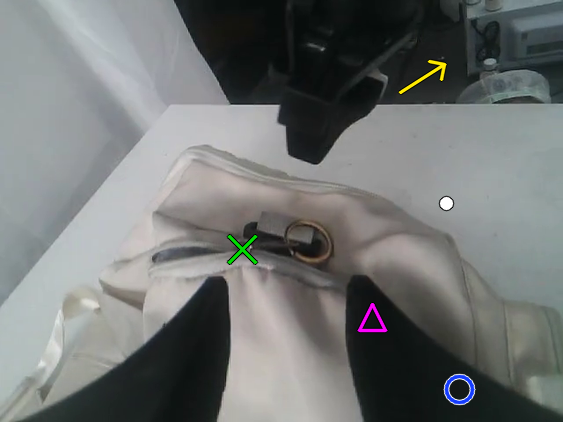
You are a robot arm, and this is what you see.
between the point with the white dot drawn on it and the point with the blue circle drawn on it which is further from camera the point with the white dot drawn on it
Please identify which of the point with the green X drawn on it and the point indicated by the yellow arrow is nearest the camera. the point with the green X drawn on it
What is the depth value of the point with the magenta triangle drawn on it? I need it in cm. 9.2 cm
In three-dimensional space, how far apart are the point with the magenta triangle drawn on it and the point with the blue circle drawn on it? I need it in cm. 2.6 cm
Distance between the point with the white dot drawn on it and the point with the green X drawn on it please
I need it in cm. 25.2 cm
